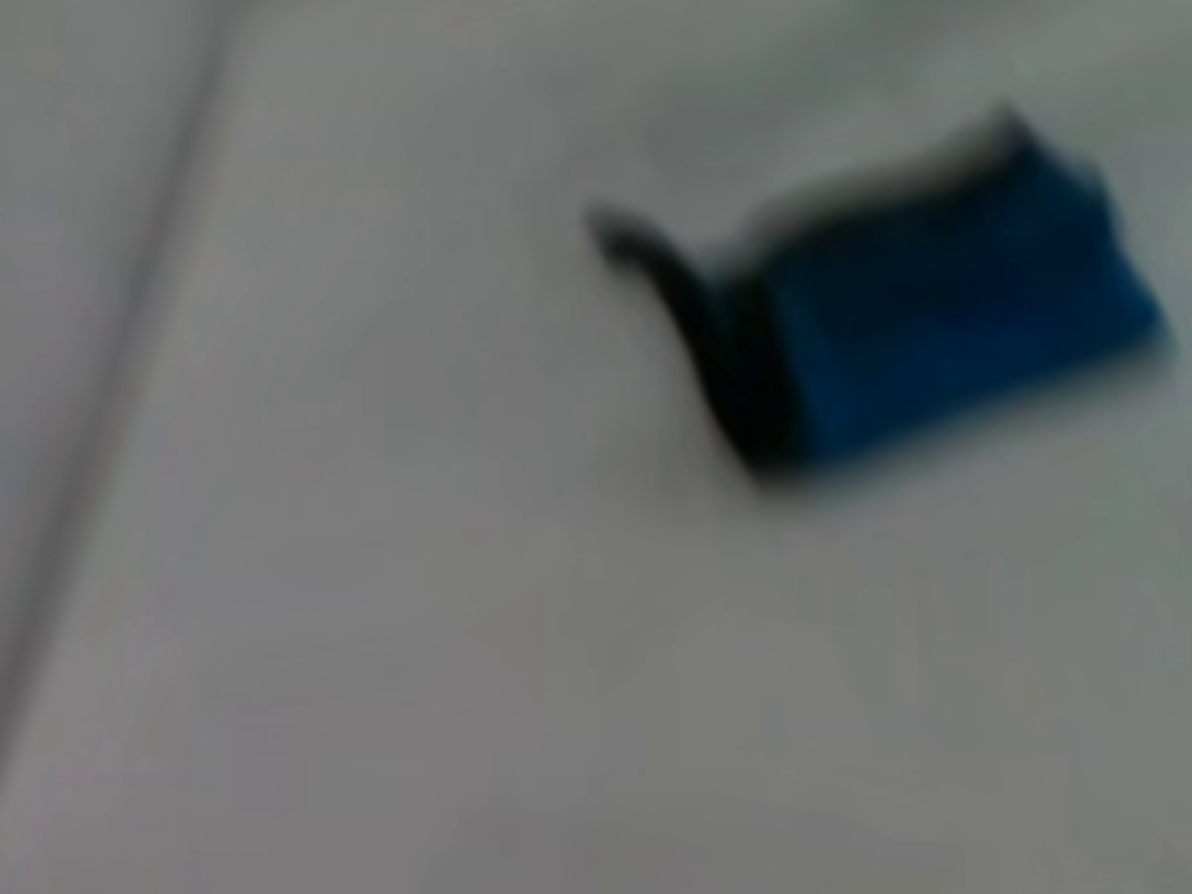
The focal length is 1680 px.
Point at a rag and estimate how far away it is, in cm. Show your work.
Pixel: (922, 296)
Endpoints: (688, 346), (1119, 241)
Size in pixels = √((1119 - 688)² + (346 - 241)²) = 444 px
Actual size ≈ 12.1 cm
Distance from the camera = focal length · actual size / size in pixels = 1680 · 12.1 / 444 = 45.8 cm
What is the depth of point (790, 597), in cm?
44.2
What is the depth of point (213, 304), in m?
0.66
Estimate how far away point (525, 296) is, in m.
0.59
